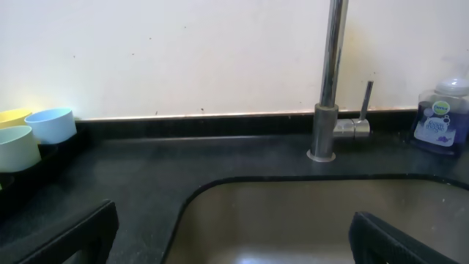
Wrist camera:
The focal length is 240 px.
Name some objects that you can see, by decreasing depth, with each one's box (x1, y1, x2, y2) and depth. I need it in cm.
1. light blue cup: [24, 108, 77, 144], 44.7 cm
2. chrome faucet: [307, 0, 373, 162], 39.0 cm
3. sink basin: [165, 180, 469, 264], 38.6 cm
4. pale green cup: [0, 125, 41, 172], 37.6 cm
5. black tray: [0, 128, 91, 221], 35.2 cm

